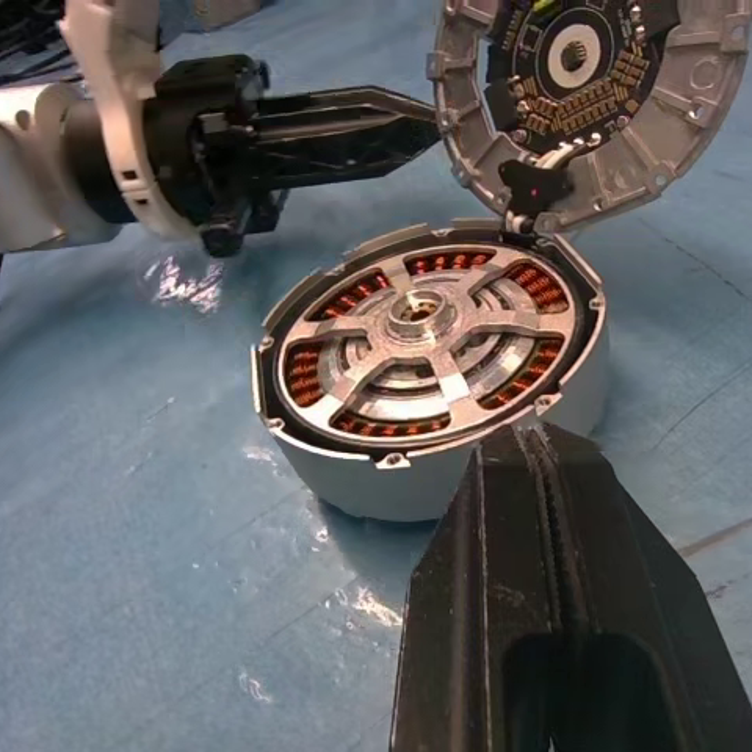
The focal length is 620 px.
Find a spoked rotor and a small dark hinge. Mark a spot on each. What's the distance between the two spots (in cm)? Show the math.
Spoked rotor: at (425, 354), depth: about 16.0 cm
Small dark hinge: at (530, 185), depth: about 17.5 cm
Gap across the image: about 5.7 cm
Depth gap = 17.5 - 16.0 = 1.5 cm
Total distance = sqrt(gap across the image^2 + depth gap^2) = sqrt(5.7^2 + 1.5^2) = 5.9 cm
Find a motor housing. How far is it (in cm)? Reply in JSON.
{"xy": [428, 470], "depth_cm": 13.3}
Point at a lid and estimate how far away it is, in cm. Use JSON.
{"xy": [596, 97], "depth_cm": 16.3}
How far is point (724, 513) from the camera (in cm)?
14.2
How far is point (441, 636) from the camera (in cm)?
6.2
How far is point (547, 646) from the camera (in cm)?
6.1
